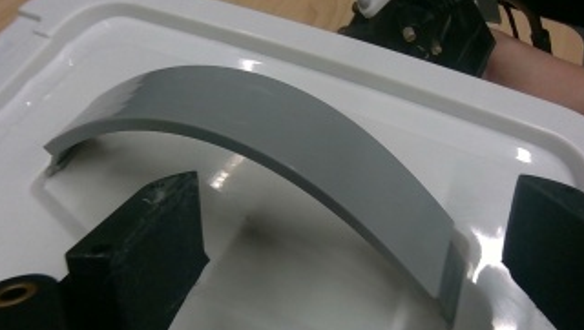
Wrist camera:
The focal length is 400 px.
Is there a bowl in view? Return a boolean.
False

How far does the camera sit from the handle near (x=296, y=159)? Don't guess: give null if it isn't shown.
Depth: 0.081 meters.

How far off is the spot at (x=187, y=55) from whoever took this picture?
About 0.174 meters.

